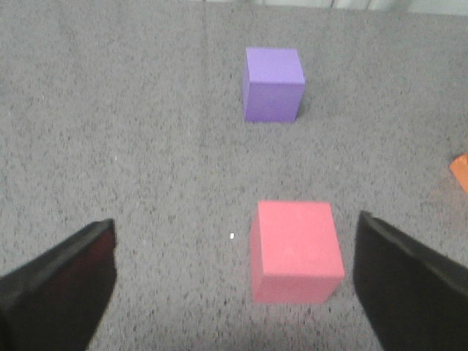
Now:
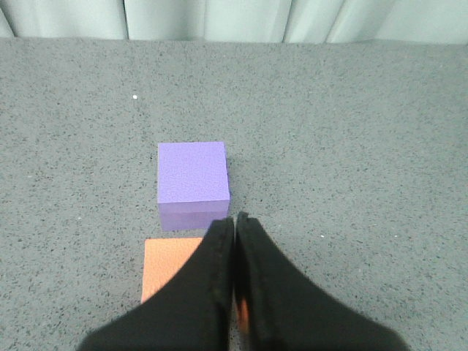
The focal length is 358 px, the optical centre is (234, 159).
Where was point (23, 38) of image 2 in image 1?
out of view
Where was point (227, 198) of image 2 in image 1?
[304, 81]
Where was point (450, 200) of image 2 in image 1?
out of view
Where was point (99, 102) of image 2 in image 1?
[186, 38]
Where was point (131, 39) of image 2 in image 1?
[207, 0]
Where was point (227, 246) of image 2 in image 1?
on the gripper
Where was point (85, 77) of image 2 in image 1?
[173, 22]
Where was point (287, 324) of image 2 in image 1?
on the gripper
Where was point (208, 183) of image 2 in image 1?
[287, 72]
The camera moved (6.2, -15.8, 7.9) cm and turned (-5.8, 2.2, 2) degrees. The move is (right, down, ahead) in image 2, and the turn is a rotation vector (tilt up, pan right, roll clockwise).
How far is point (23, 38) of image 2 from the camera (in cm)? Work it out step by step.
Same point in image 1: out of view, so can't triangulate
Depth ≈ 47.1 cm
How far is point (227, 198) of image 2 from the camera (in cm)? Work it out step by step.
Same point in image 1: (304, 81)
Lens distortion: small
Without the rotation = (304, 81) rotated by (5.8, -2.2, -2) degrees = (288, 40)
Disparity in y = 40 − 198 = -158 px
Pixels from centre = 40 − 159 = -119 px
Depth = (focal length × move down − pixels from centre × move ahead) ÷ disparity = (358 × (-15.8) − (-119) × 7.9) ÷ (-158) = (-5656.4 − (-940.1)) ÷ (-158) = -4716.3 ÷ (-158) = 29.9 cm
